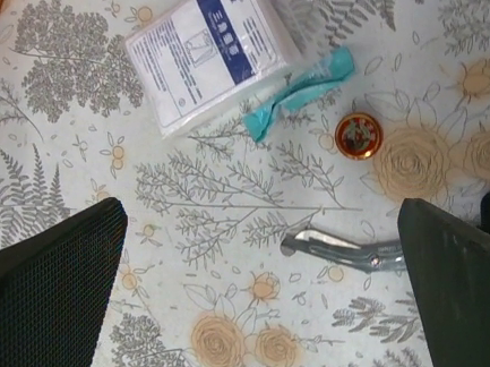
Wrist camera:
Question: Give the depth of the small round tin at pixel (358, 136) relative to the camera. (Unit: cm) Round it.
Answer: 27

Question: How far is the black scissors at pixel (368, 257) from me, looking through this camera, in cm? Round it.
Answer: 27

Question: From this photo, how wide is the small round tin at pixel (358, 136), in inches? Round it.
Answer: 1

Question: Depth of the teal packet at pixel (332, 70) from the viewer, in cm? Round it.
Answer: 27

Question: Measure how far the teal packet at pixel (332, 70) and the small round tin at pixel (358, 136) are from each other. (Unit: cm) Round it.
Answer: 4

